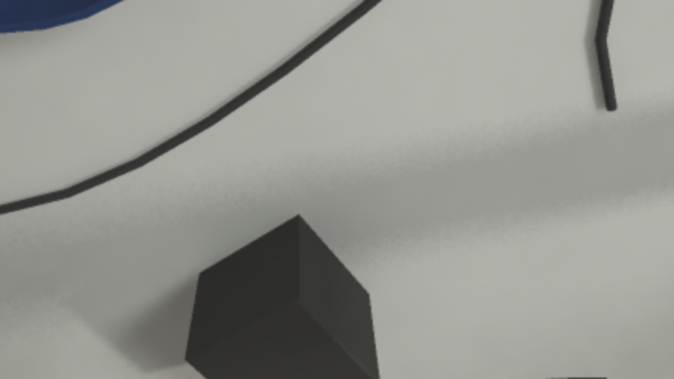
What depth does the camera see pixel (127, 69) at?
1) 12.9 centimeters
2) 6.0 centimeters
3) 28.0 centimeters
3) 28.0 centimeters

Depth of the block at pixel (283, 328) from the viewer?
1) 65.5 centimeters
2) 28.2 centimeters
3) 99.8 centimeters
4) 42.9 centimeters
2) 28.2 centimeters

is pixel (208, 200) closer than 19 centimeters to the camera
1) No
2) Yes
1) No

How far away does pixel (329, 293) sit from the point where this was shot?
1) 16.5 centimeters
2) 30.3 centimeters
2) 30.3 centimeters

